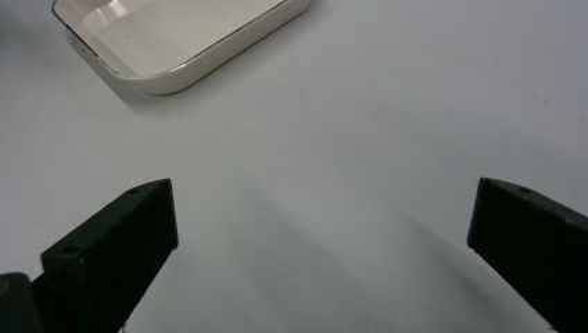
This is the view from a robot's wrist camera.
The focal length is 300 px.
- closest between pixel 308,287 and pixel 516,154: pixel 308,287
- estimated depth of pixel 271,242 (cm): 12
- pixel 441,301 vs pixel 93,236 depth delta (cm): 4
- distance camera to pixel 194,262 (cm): 12
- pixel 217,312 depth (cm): 10
